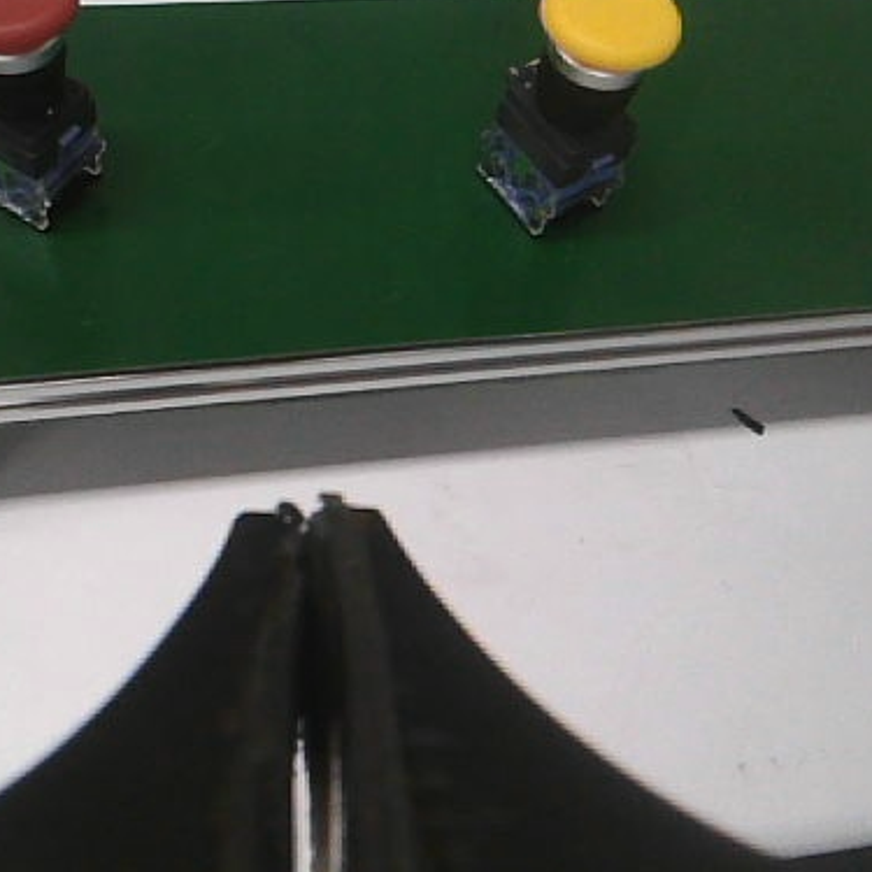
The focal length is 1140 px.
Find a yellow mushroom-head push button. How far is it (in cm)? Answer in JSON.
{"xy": [561, 140], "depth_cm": 32.4}
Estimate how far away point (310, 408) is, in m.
0.40
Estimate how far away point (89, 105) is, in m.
0.33
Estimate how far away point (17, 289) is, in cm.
32.8
